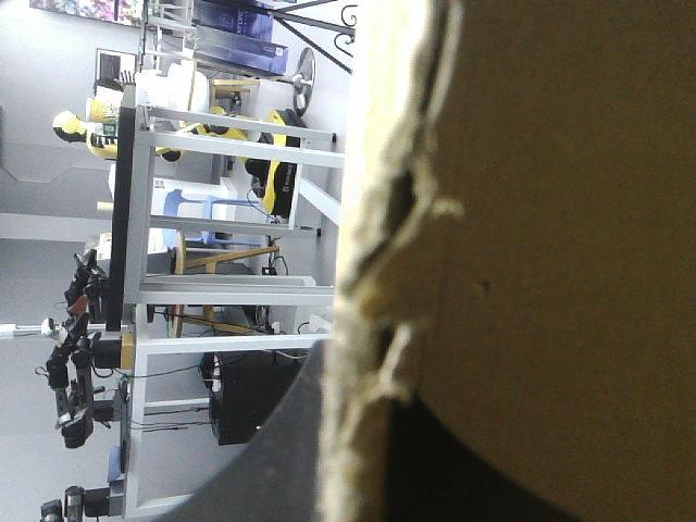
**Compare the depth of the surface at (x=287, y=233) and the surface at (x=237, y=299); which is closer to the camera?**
the surface at (x=237, y=299)

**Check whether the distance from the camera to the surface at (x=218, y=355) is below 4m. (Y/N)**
Y

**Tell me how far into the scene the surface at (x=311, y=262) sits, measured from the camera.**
2.91m

